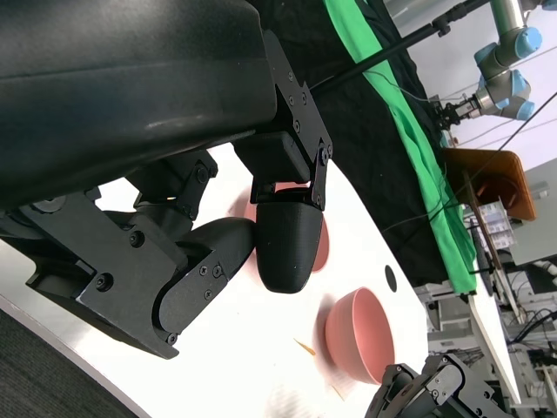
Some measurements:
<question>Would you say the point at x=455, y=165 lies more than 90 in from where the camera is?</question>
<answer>No</answer>
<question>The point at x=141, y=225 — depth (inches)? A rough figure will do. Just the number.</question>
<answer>3</answer>
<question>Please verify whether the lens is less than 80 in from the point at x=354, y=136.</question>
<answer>Yes</answer>
